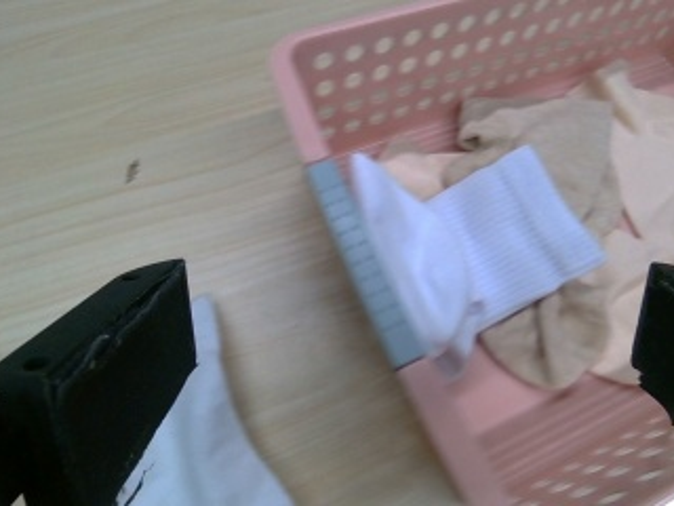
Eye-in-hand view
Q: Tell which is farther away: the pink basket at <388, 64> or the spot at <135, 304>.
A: The pink basket at <388, 64>.
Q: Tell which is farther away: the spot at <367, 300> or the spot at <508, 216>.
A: The spot at <508, 216>.
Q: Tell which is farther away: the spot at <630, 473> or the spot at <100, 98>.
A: The spot at <100, 98>.
